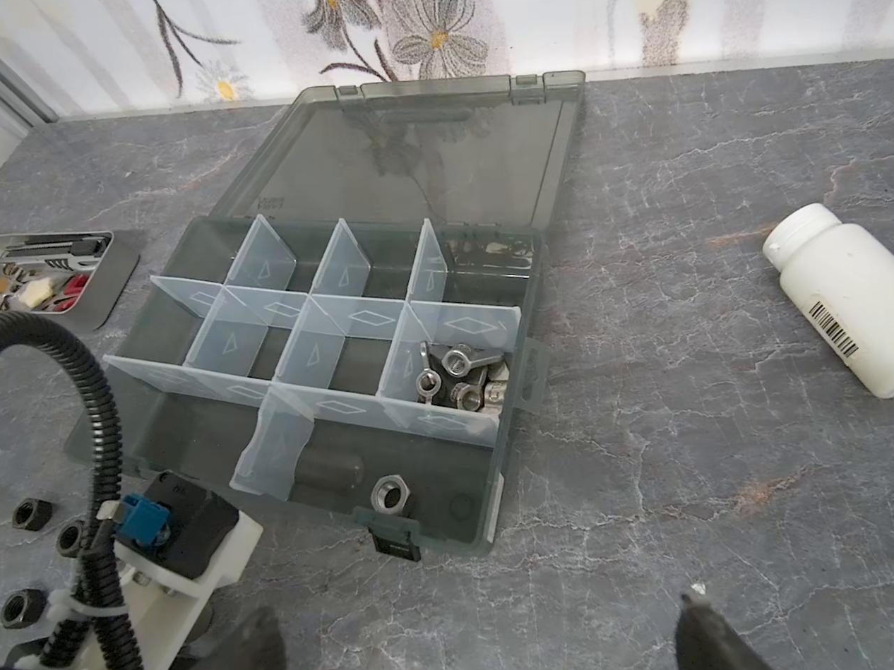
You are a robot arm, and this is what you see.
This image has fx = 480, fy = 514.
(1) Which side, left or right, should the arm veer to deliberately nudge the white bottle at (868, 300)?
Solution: Right
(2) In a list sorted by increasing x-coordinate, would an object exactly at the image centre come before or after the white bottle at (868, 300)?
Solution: Before
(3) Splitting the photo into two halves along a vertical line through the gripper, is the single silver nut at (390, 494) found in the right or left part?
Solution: Left
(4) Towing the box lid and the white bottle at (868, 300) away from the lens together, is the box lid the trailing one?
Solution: No
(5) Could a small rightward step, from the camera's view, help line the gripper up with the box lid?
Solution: No
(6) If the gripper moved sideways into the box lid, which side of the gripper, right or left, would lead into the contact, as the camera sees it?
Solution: Left
